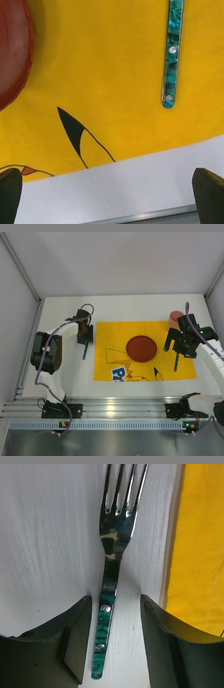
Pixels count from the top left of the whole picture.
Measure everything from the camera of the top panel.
From the viewpoint of this photo, the green-handled utensil near (172, 42) is 26.0 cm away.
Of the surface at (221, 201) and the surface at (76, 9), the more remote from the camera is the surface at (76, 9).
A string stretched from the surface at (76, 9) to the green-handled utensil near (172, 42) would measure 9.0 cm.
From the camera, the surface at (94, 200) is more distant than the surface at (66, 103) by 4.7 cm.
The camera sees the surface at (198, 14) at a depth of 25.5 cm.
